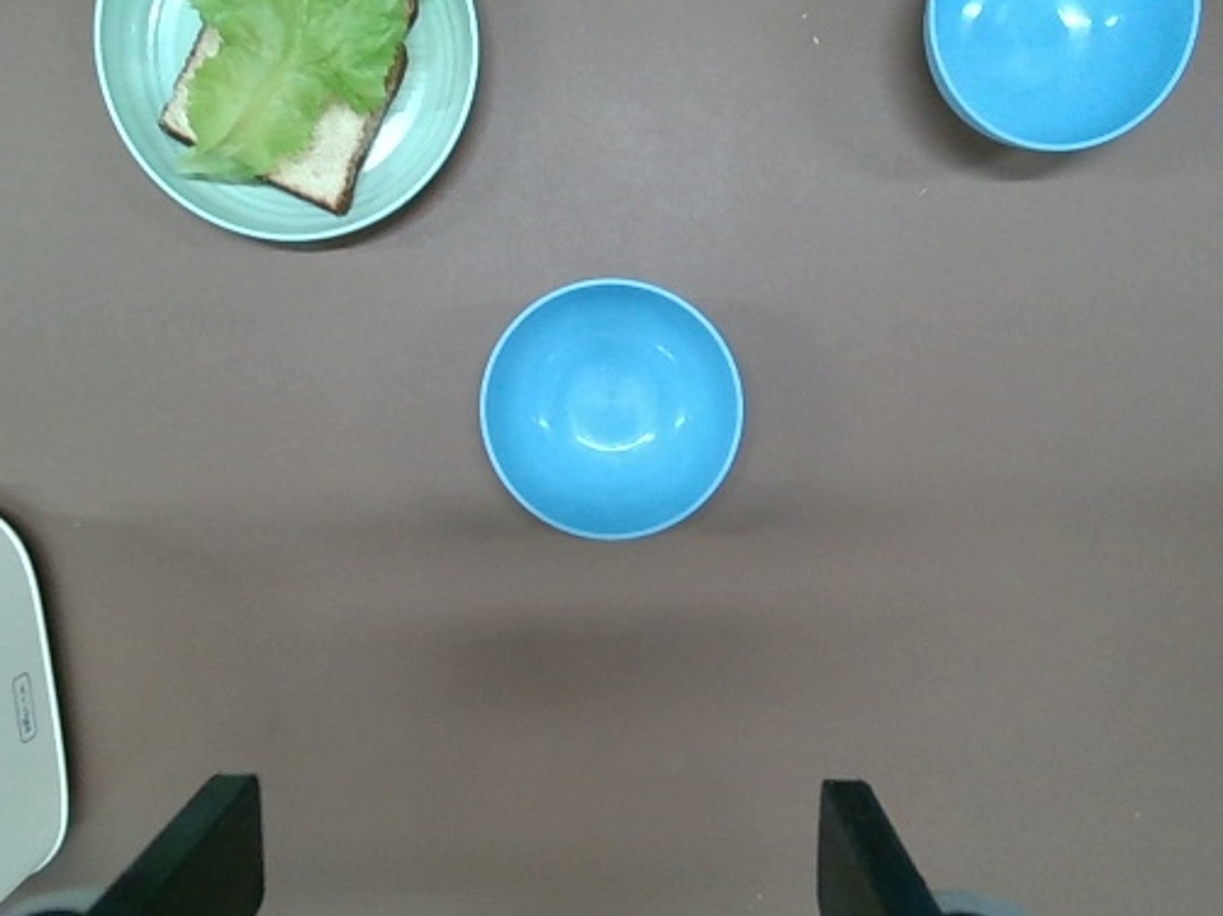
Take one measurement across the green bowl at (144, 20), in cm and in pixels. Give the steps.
True size ~ 20.5 cm
Edge pixels: (96, 46), (478, 46)
Size in the image = 478 - 96 = 382 px
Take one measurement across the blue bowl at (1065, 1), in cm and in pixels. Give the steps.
True size ~ 13.3 cm
Edge pixels: (926, 8), (1199, 8)
Size in the image = 1199 - 926 = 273 px
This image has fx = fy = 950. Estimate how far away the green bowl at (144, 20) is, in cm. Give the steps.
Distance = focal length * true size / size in the image = 950 * 20.5 / 382 = 51.0 cm
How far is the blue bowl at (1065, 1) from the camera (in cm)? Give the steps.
Distance = focal length * true size / size in the image = 950 * 13.3 / 273 = 46.3 cm
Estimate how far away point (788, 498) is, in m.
0.551
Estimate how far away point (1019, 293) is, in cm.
53.5
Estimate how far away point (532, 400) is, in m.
0.525
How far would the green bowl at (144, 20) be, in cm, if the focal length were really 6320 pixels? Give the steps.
Distance = focal length * true size / size in the image = 6320 * 20.5 / 382 = 339.2 cm
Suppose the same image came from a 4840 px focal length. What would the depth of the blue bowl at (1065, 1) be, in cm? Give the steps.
Distance = focal length * true size / size in the image = 4840 * 13.3 / 273 = 235.8 cm
